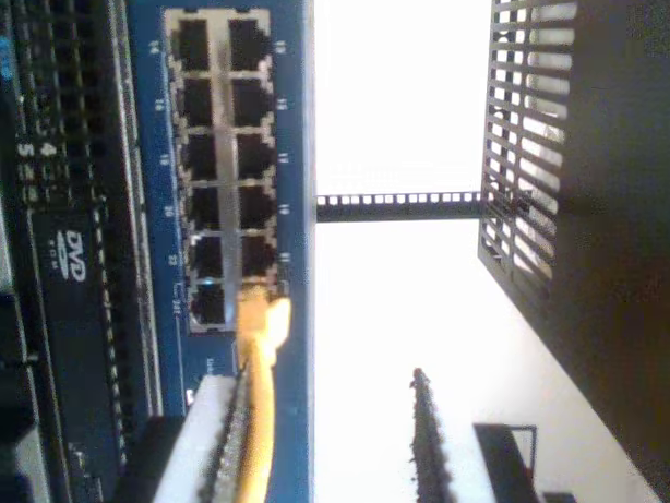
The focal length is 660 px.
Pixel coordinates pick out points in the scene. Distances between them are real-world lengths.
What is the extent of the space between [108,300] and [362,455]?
1209 millimetres

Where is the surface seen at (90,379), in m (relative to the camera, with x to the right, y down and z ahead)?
(-0.068, 0.036, 0.188)

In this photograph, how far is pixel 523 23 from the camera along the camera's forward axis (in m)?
0.492

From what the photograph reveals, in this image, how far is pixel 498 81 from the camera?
1.847ft

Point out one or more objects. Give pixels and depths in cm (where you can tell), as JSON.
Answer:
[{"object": "yellow-orange cable", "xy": [260, 392]}, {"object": "blue switch", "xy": [170, 288], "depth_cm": 19.1}]

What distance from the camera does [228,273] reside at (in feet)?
0.626

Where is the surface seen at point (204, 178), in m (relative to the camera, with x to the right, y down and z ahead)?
(-0.036, -0.020, 0.183)

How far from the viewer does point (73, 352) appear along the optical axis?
18.5 centimetres

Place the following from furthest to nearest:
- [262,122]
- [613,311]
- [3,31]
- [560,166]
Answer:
1. [560,166]
2. [613,311]
3. [262,122]
4. [3,31]

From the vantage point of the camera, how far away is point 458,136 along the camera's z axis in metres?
1.108

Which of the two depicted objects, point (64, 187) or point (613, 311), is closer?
point (64, 187)

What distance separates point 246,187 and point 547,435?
11.212 feet

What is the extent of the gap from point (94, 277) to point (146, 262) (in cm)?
1.4

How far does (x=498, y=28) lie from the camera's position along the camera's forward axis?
561 millimetres

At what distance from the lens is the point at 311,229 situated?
20.4 cm

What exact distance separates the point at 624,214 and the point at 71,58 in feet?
0.884

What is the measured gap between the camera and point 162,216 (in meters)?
0.184

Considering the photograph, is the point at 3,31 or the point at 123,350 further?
the point at 123,350
